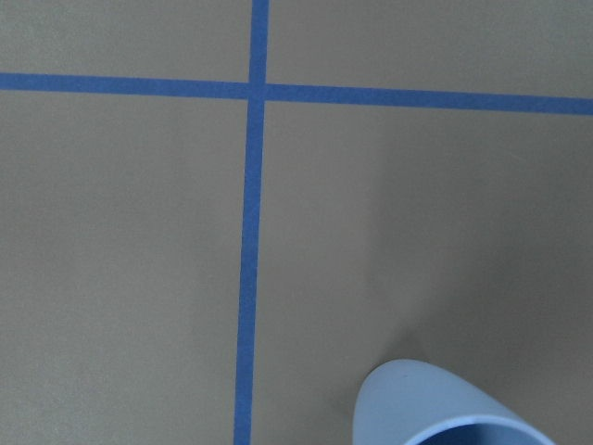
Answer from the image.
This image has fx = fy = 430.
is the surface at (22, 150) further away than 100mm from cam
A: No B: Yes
B
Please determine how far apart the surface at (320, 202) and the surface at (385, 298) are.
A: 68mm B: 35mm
A
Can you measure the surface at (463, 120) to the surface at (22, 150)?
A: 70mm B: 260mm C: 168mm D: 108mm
B
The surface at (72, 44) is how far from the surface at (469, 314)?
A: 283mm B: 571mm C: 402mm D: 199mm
A
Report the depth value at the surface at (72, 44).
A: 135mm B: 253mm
B
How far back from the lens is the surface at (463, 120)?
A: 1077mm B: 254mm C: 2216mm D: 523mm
B
